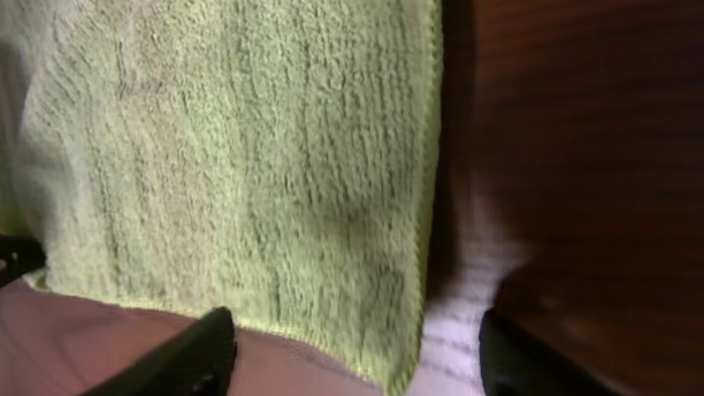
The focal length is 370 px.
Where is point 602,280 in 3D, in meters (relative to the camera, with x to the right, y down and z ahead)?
(0.056, 0.018, 0.083)

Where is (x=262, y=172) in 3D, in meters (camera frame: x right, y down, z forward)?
(-0.030, -0.009, 0.124)

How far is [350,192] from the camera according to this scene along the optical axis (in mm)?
108

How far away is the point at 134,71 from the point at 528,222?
0.505 feet

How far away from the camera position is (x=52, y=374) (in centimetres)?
26.9

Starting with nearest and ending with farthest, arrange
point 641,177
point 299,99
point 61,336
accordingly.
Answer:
point 641,177
point 299,99
point 61,336

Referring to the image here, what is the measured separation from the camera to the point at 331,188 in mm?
110

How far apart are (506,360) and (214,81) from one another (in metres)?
0.119

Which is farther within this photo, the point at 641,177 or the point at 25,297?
the point at 25,297

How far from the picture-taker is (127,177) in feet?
0.548

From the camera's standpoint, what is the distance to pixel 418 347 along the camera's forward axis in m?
0.106

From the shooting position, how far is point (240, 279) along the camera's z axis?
13.8 cm

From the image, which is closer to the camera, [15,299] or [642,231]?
[642,231]

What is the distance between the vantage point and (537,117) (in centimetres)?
8.4

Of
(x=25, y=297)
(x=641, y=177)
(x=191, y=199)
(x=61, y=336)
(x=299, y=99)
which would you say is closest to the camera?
(x=641, y=177)

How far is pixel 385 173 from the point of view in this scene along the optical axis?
3.97 inches

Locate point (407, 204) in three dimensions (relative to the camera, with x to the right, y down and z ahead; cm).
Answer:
(1.5, 0.2, 9.9)

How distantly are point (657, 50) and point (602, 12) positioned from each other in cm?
1.3

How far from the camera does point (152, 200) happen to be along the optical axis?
16.0 centimetres

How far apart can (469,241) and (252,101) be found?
0.260 feet

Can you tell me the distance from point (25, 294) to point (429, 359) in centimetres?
30.3

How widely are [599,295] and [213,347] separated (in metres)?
0.087

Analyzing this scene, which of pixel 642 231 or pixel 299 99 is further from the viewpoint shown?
pixel 299 99
